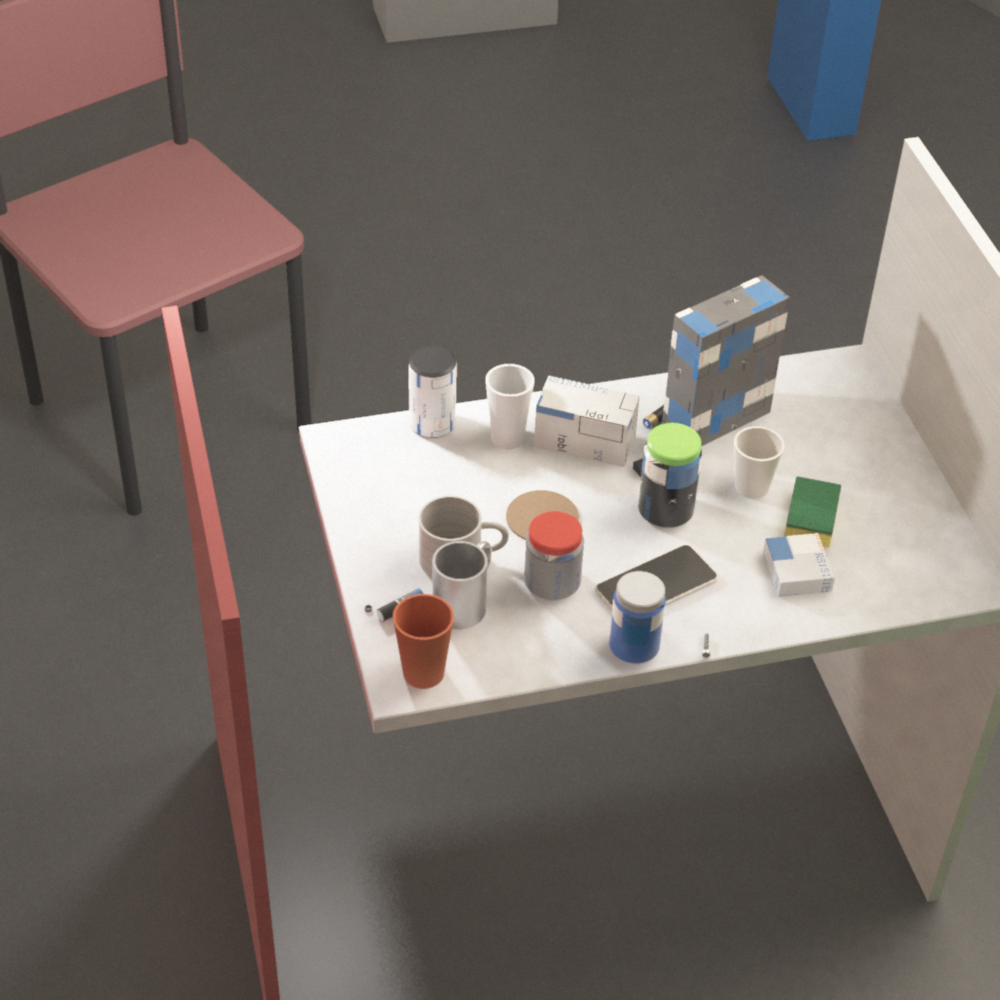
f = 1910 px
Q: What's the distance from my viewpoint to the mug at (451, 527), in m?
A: Roughly 2.57 meters.
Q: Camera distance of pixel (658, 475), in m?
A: Roughly 2.54 meters.
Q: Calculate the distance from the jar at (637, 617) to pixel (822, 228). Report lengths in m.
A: Roughly 2.09 meters.
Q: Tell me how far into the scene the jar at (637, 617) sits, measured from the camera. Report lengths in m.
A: Roughly 2.37 meters.
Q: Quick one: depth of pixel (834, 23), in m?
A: Roughly 4.26 meters.
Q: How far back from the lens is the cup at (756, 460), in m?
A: Roughly 2.59 meters.
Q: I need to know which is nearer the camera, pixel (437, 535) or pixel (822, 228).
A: Pixel (437, 535).
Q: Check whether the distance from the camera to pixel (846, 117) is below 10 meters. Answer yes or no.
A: Yes.
